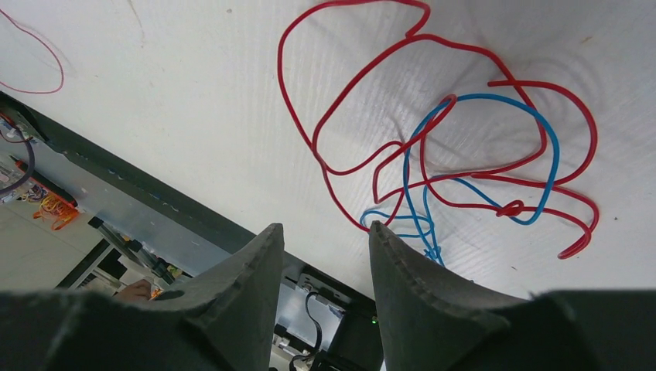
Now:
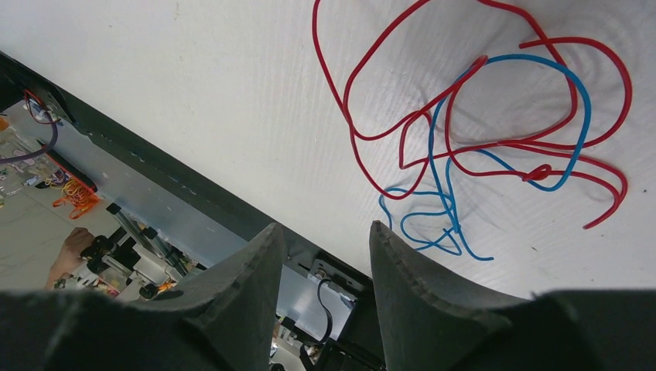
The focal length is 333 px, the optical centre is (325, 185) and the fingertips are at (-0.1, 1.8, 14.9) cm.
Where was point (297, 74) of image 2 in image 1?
[269, 103]
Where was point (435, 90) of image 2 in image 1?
[408, 121]
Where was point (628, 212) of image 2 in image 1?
[601, 238]
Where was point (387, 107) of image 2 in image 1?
[362, 135]
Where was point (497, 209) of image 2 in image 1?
[476, 232]
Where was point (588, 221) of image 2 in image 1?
[564, 245]
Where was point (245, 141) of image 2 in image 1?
[223, 163]
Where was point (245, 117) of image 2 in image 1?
[221, 141]
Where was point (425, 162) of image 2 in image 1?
[402, 191]
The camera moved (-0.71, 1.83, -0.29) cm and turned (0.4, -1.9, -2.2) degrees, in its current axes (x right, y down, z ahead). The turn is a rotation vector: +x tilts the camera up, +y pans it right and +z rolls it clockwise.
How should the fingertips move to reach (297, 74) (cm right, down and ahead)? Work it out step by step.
Match in image 1: (269, 103)
Lens distortion: small
With the camera's turn undone = (269, 103) rotated by (-0.4, 1.9, 2.2) degrees = (283, 104)
Disparity in y = 104 - 74 = 30 px
Pixels from centre = 104 - 185 = -81 px
Depth = (focal length · move down - pixels from centre · move ahead) / disparity = (333 · 1.83 - (-81) · (-0.29)) / 30 = (609.39 - 23.49) / 30 = 585.9 / 30 = 19.5 cm
Right of the camera = (x - centre x) · depth / focal length = (297 - 325) · 19.5 / 333 = -1.6 cm
Down from the camera = (y - centre y) · depth / focal length = (74 - 185) · 19.5 / 333 = -6.5 cm
Offset = (right, down, depth) - fingertips = (-1.6, -6.5, 19.5) - (-0.1, 1.8, 14.9) = (-1.5, -8.3, 4.6) cm
Between the fingers? no
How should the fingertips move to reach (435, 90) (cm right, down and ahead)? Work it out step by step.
Match in image 1: (408, 121)
Lens distortion: small
With the camera's turn undone = (408, 121) rotated by (-0.4, 1.9, 2.2) degrees = (422, 126)
Disparity in y = 126 - 90 = 36 px
Pixels from centre = 126 - 185 = -59 px
Depth = (focal length · move down - pixels from centre · move ahead) / disparity = (333 · 1.83 - (-59) · (-0.29)) / 36 = (609.39 - 17.11) / 36 = 592.28 / 36 = 16.5 cm
Right of the camera = (x - centre x) · depth / focal length = (435 - 325) · 16.5 / 333 = 5.5 cm
Down from the camera = (y - centre y) · depth / focal length = (90 - 185) · 16.5 / 333 = -4.7 cm
Offset = (right, down, depth) - fingertips = (5.5, -4.7, 16.5) - (-0.1, 1.8, 14.9) = (5.6, -6.5, 1.6) cm
Between the fingers? no
